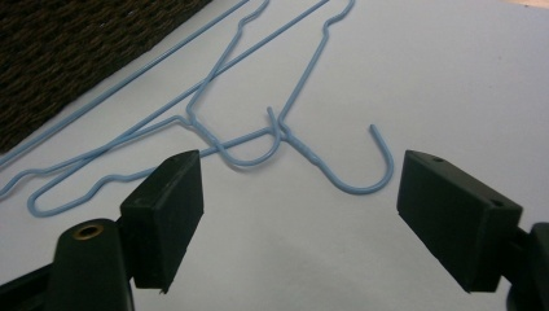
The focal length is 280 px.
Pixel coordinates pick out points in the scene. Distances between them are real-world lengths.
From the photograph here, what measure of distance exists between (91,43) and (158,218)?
30.4cm

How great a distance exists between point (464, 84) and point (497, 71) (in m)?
0.03

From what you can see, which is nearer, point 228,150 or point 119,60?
point 228,150

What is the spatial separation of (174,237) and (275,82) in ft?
0.73

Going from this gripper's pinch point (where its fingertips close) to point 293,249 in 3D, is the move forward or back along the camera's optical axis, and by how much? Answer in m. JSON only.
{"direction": "forward", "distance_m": 0.075}

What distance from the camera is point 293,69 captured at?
0.28 meters

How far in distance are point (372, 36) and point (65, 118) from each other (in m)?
0.33

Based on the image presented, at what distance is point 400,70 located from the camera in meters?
0.26

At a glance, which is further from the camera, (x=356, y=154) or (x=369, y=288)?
(x=356, y=154)

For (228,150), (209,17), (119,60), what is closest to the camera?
(228,150)

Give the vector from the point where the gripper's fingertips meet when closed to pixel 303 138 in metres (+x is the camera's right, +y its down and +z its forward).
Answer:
(0.016, -0.021, 0.122)

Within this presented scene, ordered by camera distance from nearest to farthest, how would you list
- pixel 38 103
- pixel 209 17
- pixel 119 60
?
pixel 38 103, pixel 119 60, pixel 209 17

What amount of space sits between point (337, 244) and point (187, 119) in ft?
0.55

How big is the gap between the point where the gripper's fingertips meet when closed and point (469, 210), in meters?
0.06

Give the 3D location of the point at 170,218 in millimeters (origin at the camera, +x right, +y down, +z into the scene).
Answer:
(-27, 16, 72)

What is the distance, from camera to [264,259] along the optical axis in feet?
0.61

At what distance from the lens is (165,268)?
0.226 ft

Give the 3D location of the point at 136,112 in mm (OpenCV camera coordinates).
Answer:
(-138, -43, 281)

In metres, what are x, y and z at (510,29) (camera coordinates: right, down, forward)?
(0.226, -0.120, 0.267)

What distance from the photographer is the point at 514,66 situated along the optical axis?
24.2 cm

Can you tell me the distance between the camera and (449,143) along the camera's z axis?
212mm

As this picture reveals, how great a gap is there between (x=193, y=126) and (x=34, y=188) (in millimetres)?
151

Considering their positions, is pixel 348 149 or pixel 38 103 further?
pixel 38 103

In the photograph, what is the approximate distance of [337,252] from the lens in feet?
0.60

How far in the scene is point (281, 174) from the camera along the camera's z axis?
21.9 centimetres

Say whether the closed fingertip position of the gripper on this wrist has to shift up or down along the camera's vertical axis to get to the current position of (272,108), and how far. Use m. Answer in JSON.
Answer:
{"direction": "up", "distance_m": 0.049}

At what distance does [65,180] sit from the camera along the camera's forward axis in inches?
9.75
